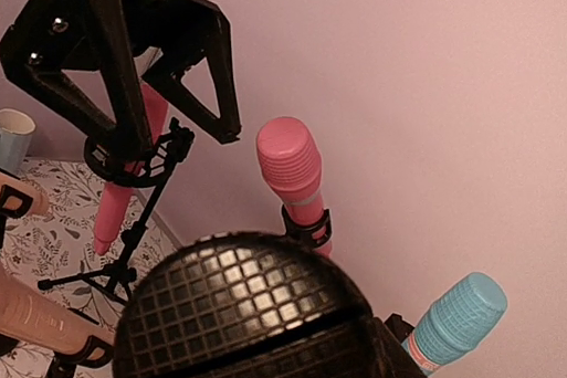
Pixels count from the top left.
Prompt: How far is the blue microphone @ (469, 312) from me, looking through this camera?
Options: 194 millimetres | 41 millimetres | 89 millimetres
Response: 194 millimetres

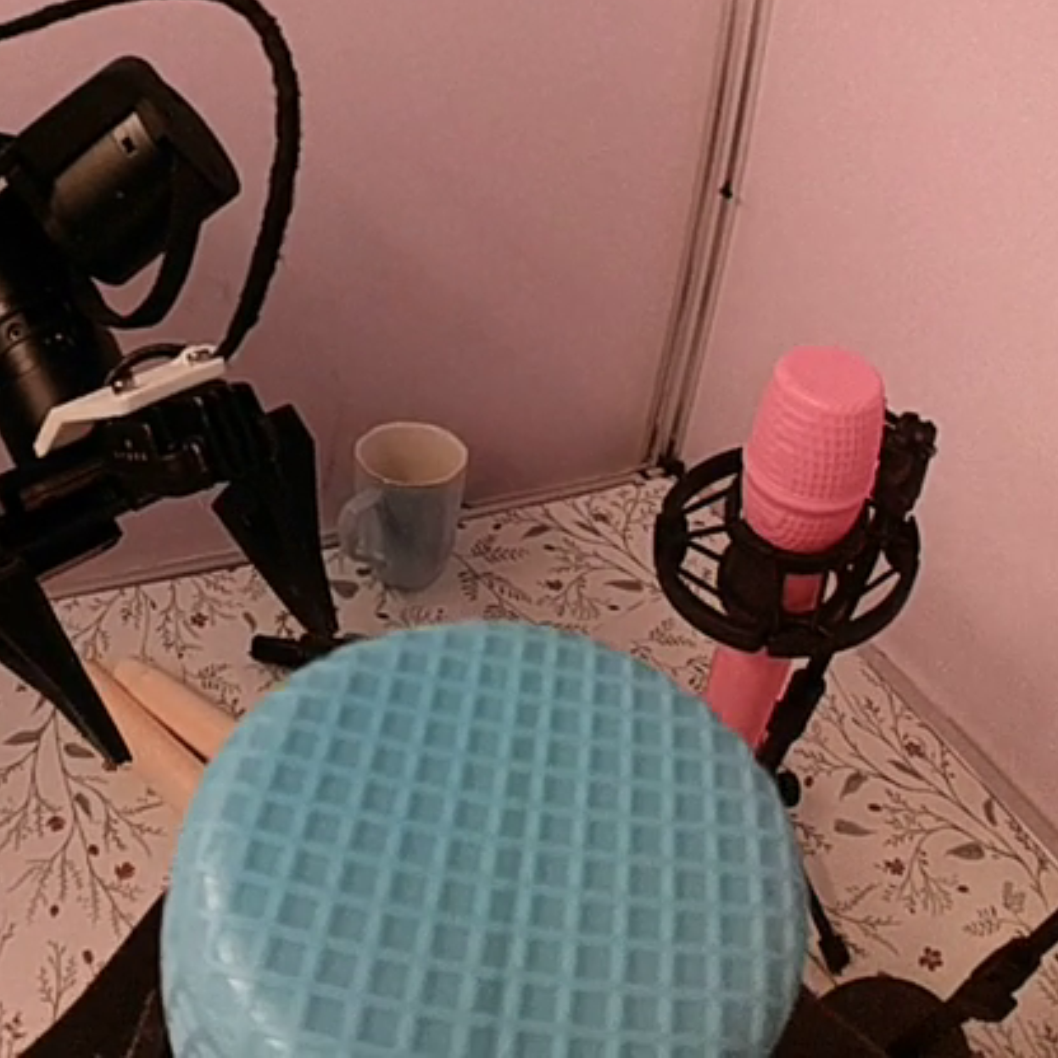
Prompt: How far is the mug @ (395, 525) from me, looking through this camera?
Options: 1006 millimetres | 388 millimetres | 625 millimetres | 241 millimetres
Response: 625 millimetres

